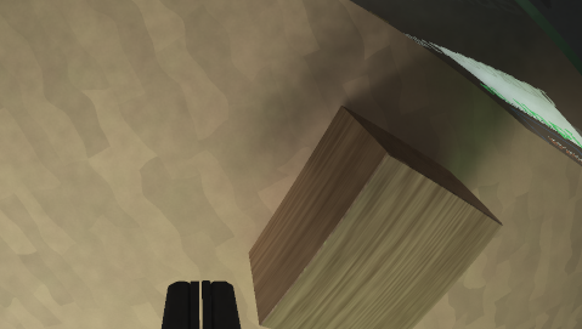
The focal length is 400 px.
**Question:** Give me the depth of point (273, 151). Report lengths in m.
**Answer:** 0.118 m

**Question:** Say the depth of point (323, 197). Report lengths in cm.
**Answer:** 10.3 cm

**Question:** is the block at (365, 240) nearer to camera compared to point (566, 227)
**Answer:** yes

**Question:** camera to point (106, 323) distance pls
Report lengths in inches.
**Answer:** 5.4 in

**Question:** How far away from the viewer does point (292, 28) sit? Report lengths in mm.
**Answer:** 103 mm

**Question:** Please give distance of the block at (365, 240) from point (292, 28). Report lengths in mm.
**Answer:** 57 mm

